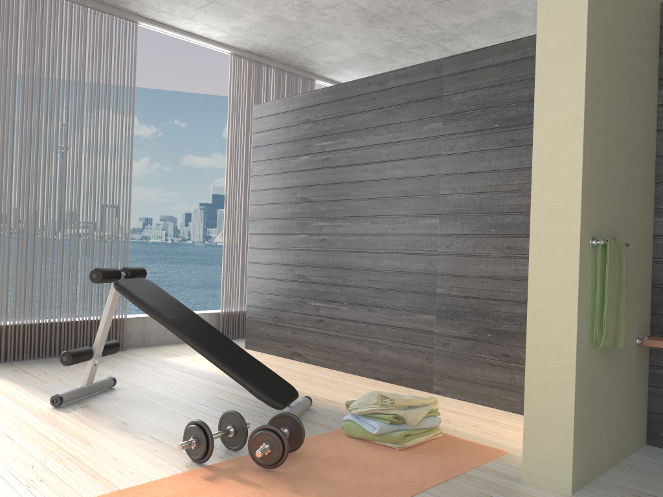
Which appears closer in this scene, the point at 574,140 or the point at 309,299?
the point at 574,140

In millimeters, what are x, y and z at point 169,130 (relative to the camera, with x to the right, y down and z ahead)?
(-9308, -6781, 32952)

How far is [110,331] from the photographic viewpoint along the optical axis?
15.4ft

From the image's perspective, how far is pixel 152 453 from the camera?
2.42 metres

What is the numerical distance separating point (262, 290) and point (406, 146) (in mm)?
1837

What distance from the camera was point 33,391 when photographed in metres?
3.37

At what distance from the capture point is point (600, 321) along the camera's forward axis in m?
2.23

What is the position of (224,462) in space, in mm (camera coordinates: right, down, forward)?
(-436, 876, 2350)

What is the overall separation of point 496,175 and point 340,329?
1613mm

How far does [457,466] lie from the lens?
2.40 meters

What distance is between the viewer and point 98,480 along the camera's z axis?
2131 mm

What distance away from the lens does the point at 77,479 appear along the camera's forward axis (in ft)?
6.99

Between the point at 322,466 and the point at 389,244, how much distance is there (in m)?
1.89

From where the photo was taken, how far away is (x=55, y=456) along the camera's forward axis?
7.72ft

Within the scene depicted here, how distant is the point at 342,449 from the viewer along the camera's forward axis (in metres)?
2.55

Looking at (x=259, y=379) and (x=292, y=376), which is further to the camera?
(x=292, y=376)

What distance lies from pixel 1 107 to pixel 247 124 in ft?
7.05

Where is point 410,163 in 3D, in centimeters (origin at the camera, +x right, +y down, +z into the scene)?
(52, -57, 383)

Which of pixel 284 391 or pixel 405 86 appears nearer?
pixel 284 391

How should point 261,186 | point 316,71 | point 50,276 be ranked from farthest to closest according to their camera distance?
point 316,71, point 261,186, point 50,276

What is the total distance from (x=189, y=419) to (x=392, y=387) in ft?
4.63

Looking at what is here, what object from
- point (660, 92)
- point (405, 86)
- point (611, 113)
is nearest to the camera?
point (611, 113)

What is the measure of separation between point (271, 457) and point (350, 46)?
13.2 feet
